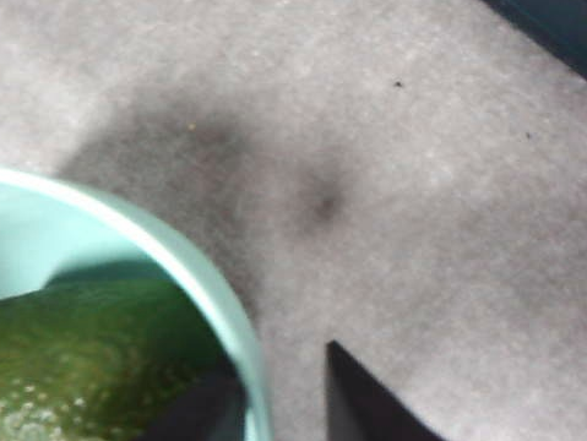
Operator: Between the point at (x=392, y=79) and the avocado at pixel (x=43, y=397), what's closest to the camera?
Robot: avocado at pixel (x=43, y=397)
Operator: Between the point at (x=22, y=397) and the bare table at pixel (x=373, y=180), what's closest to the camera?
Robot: point at (x=22, y=397)
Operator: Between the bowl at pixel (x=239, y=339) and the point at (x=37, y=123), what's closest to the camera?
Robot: bowl at pixel (x=239, y=339)
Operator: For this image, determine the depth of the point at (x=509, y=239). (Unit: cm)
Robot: 14.4
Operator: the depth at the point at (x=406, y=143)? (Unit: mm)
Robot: 145
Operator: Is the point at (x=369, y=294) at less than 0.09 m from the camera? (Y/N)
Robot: N
